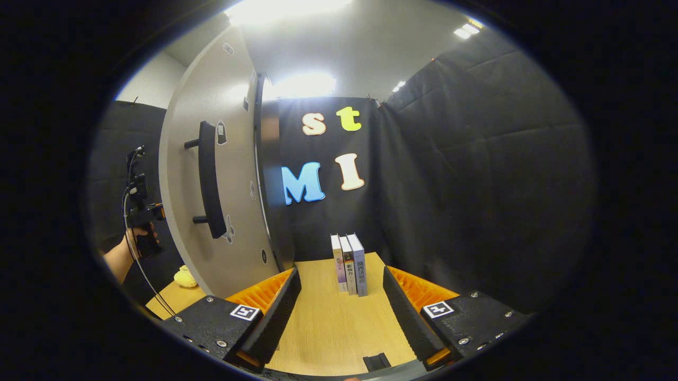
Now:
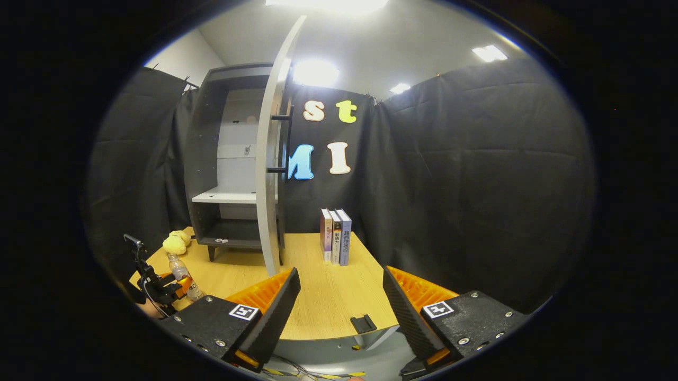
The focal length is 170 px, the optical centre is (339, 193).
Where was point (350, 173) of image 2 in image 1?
[365, 186]
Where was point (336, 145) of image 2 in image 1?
[344, 157]
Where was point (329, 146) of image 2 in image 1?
[337, 160]
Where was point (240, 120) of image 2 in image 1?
hidden
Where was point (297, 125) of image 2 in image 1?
[297, 142]
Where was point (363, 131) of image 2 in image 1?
[371, 137]
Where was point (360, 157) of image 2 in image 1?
[374, 167]
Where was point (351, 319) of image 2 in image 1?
[364, 358]
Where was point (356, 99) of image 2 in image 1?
[357, 104]
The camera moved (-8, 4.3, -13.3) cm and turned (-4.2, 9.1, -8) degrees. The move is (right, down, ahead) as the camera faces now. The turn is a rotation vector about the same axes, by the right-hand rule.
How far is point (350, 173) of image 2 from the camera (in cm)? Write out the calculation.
In image 1: (365, 186)
Lens distortion: small
Without the rotation = (365, 186) rotated by (4.2, -9.1, 8) degrees = (340, 175)
Disparity in x = 340 − 350 = -10 px
Pixels from centre = 340 − 339 = 1 px
Depth = (focal length × move right − pixels from centre × move ahead) / disparity = (170 × (-8) − 1 × (-13.3)) / (-10) = (-1360 − (-13.3)) / (-10) = -1346.7 / (-10) = 134.7 cm
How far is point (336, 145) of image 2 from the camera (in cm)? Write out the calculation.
In image 1: (344, 157)
Lens distortion: too large to triangulate
Estimated depth ≈ 134.1 cm
